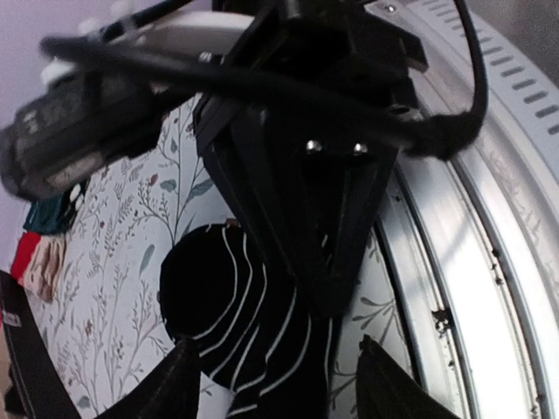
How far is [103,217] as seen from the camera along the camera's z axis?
0.867 feet

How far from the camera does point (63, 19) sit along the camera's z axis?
37.2 cm

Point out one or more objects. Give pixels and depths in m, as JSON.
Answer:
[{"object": "black striped sock", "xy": [218, 301], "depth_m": 0.147}]

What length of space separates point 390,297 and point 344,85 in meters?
0.085

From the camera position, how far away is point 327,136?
0.092 metres

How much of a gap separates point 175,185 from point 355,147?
0.160m

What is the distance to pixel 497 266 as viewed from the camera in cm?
9.7

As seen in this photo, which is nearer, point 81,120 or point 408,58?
point 81,120

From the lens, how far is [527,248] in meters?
0.091

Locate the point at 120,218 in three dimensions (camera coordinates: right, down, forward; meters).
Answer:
(-0.142, 0.012, 0.245)

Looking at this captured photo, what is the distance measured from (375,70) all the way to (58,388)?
1.082 feet

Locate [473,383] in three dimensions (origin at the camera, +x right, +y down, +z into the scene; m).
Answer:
(0.075, 0.068, 0.082)

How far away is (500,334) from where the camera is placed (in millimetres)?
85

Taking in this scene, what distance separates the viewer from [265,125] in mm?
83

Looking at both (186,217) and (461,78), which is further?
(186,217)

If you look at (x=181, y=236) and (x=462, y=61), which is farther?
(x=181, y=236)

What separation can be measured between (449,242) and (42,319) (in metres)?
0.404

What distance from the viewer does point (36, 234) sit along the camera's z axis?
348mm
